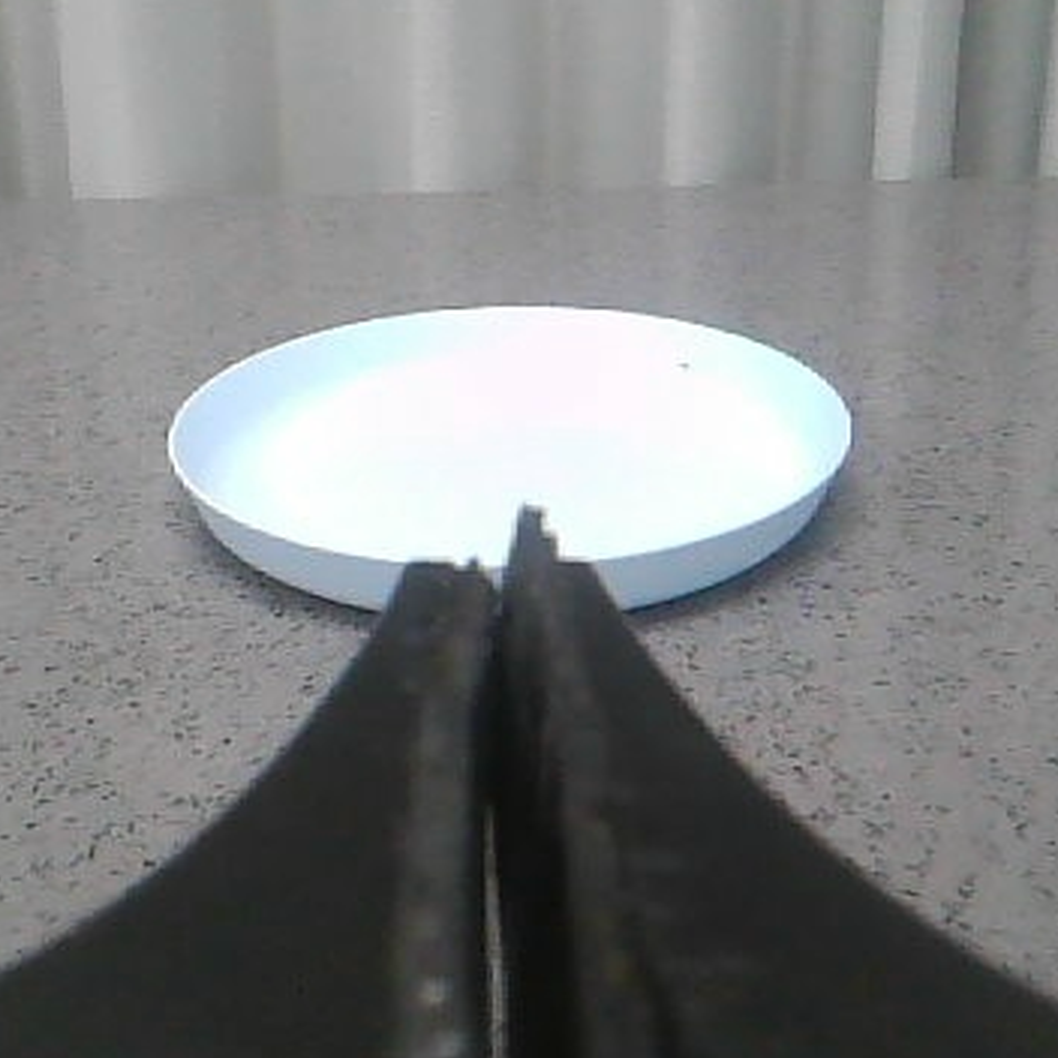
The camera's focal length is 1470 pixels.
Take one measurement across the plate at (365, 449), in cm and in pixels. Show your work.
True span ≈ 17.6 cm
Edge pixels: (172, 461), (846, 453)
Span in the image = √((846 − 172)² + (461 − 453)²) = 674 px
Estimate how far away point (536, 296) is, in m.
0.58
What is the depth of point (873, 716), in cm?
30.0
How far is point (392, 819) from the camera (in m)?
0.08
